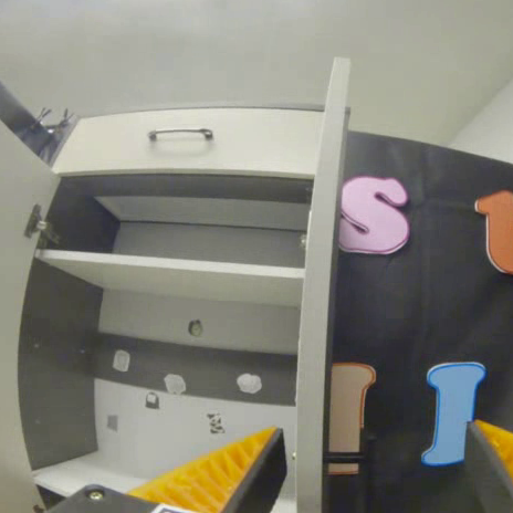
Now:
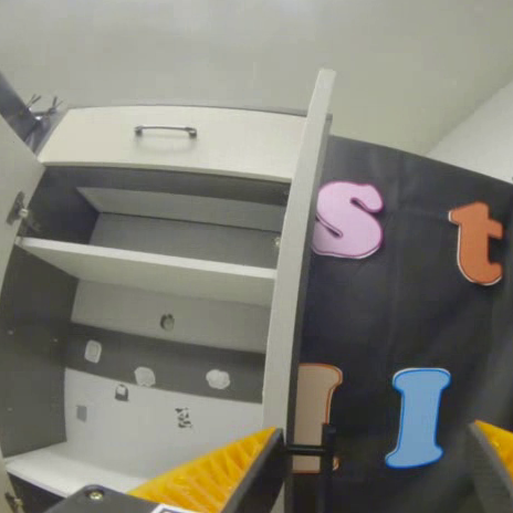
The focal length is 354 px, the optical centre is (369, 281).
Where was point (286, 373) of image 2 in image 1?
[320, 373]
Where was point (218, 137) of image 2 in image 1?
[235, 137]
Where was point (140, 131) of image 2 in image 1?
[155, 135]
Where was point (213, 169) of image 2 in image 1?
[233, 170]
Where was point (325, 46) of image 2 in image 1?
[334, 43]
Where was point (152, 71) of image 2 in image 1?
[161, 78]
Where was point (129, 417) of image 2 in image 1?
[161, 424]
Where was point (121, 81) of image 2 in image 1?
[131, 90]
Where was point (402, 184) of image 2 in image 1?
[426, 176]
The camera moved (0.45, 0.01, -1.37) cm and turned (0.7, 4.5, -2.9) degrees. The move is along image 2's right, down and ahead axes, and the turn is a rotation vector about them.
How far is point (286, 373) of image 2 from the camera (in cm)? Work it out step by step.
Same point in image 1: (320, 373)
Lens distortion: too large to triangulate
Depth by eye ≈ 19.5 cm
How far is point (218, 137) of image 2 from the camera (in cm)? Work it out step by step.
Same point in image 1: (235, 137)
Lens distortion: too large to triangulate
Depth by eye ≈ 46.6 cm
